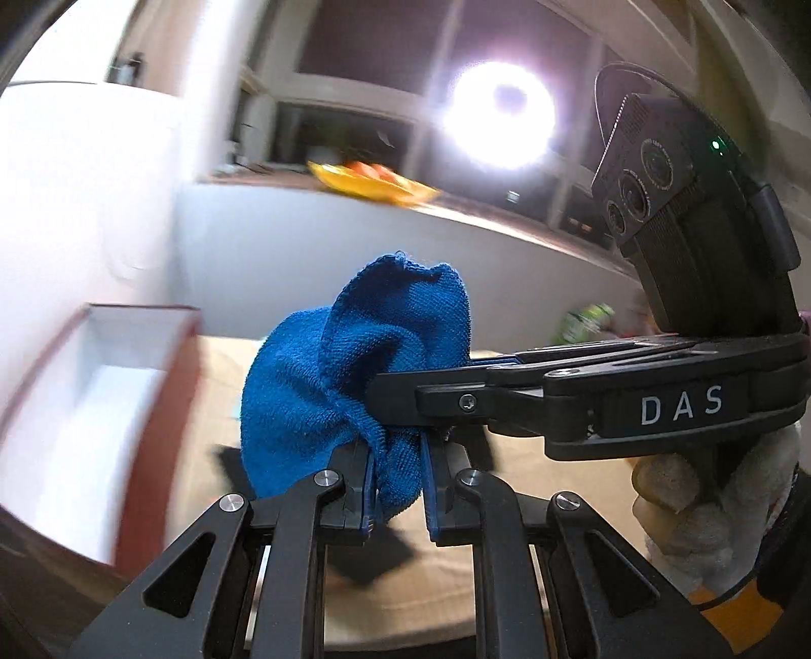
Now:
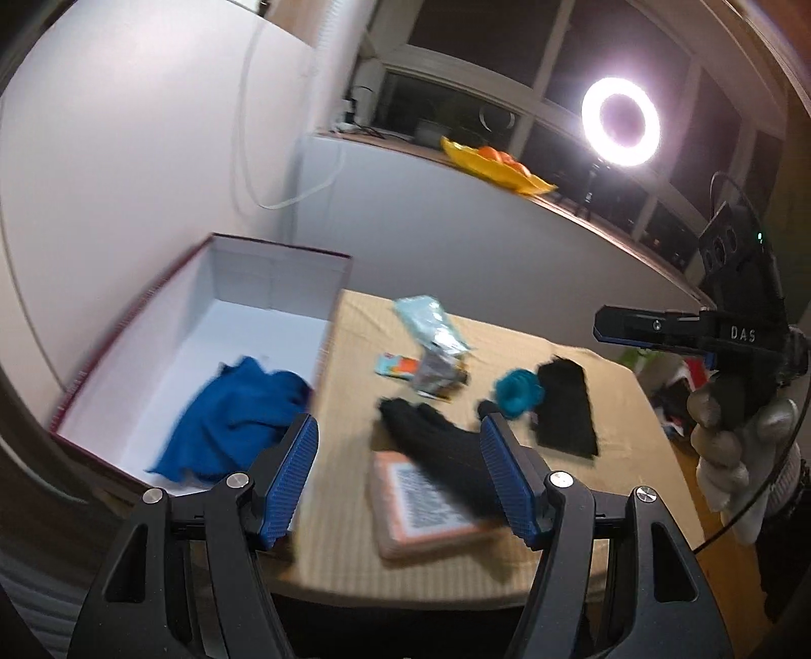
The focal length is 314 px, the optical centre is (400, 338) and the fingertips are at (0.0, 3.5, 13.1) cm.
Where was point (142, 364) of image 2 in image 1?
[43, 432]
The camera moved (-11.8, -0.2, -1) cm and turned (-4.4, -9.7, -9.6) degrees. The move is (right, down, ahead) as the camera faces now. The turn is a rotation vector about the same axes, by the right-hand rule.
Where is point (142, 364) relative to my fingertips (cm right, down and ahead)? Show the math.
Match in image 1: (43, 432)
Lens distortion: too large to triangulate
Depth by eye ~ 22.4 cm
Right of the camera ~ -24.8 cm
Down from the camera ~ 2.5 cm
Offset = (right, down, depth) - fingertips = (-24.8, 2.5, 22.4) - (0.0, 3.5, 13.1) = (-24.8, -1.0, 9.3) cm
Between the fingers? no
